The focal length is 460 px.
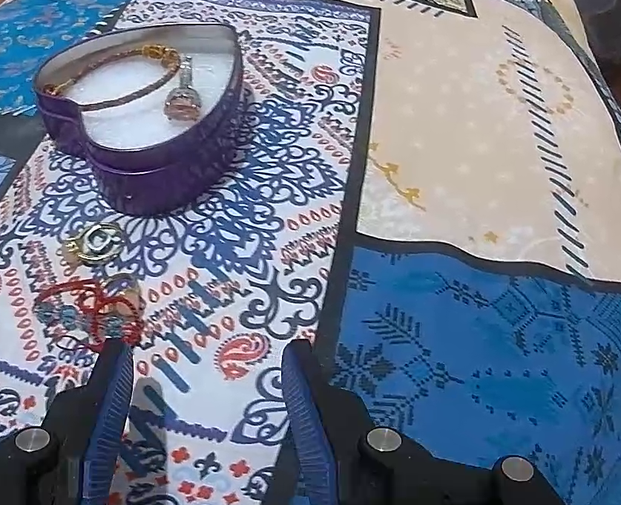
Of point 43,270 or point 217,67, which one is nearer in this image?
point 43,270

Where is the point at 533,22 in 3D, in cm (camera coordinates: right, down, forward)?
(19.8, -18.3, 31.8)

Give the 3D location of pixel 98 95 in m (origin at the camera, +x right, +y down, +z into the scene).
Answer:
(-0.093, -0.072, 0.182)

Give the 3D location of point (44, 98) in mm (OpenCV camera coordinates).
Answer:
(-113, -68, 167)

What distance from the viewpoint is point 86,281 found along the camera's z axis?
0.155m

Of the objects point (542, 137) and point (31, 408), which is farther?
point (542, 137)

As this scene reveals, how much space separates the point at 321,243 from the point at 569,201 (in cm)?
12.9

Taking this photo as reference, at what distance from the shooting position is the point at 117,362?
101mm

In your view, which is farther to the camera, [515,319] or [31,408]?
[515,319]

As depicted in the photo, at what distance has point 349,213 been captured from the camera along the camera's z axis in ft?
0.592

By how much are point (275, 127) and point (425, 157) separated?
72 millimetres

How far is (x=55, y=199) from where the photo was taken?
0.174 meters

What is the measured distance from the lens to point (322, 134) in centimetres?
20.8

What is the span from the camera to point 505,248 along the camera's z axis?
177 millimetres

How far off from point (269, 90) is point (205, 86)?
0.177 feet

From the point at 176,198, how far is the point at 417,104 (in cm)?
13.6

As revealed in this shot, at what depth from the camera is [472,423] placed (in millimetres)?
119

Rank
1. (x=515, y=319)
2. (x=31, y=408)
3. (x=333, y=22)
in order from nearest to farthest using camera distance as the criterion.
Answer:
(x=31, y=408), (x=515, y=319), (x=333, y=22)

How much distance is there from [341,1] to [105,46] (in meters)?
0.167

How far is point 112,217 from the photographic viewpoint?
173 millimetres

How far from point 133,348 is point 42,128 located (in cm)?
15.6

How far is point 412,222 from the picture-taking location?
182 mm

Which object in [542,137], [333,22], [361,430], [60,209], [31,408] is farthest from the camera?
[333,22]
